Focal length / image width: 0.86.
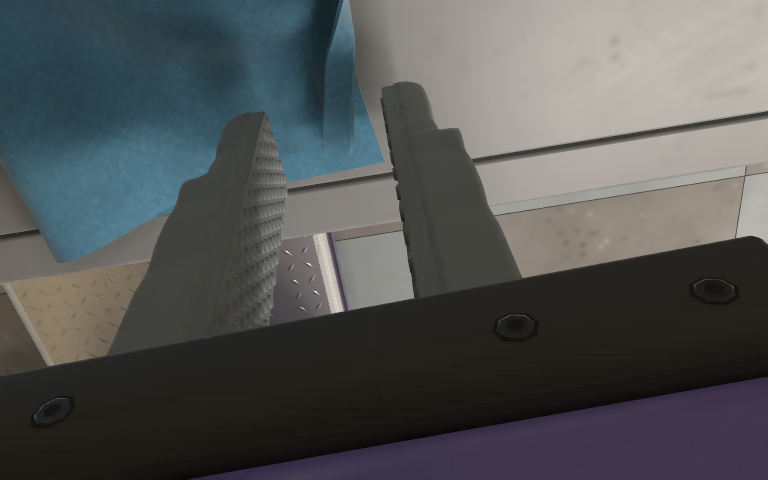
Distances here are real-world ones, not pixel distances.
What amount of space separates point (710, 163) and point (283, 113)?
141mm

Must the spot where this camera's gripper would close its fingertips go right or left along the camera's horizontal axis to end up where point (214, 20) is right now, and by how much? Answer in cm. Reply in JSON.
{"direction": "left", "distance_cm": 3.0}

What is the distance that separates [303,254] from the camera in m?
1.044

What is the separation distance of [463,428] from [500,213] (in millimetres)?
1205

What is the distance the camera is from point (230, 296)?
11.2 centimetres

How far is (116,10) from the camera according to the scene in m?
0.172

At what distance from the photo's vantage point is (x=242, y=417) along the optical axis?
2.60 inches

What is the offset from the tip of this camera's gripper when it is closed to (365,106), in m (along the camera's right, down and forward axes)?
(0.009, -0.012, 0.018)

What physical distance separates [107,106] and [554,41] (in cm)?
13.2

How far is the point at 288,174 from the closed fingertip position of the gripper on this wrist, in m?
0.033

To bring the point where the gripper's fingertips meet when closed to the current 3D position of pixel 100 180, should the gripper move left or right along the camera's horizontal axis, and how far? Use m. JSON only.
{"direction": "left", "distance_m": 0.070}

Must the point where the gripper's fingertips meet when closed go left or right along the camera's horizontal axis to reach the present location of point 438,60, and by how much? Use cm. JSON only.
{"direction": "right", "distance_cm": 3.0}

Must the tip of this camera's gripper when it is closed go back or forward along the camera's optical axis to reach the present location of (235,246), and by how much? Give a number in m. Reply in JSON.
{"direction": "back", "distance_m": 0.061}

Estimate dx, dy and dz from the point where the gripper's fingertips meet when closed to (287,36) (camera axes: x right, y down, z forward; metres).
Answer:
(-0.013, -0.029, 0.001)

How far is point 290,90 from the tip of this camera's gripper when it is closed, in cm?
2.4

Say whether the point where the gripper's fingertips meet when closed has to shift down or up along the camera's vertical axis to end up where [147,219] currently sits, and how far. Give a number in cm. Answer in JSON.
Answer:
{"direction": "down", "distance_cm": 2.1}

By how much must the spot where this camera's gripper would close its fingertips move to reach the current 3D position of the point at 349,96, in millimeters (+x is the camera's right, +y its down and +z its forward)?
(5, -12, 2)

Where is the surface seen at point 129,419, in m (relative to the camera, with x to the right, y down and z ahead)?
(-0.026, 0.019, 0.069)

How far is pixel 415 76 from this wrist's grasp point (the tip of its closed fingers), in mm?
35

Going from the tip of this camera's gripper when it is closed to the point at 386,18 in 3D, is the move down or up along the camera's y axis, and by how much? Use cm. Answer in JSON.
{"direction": "up", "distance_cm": 3.5}
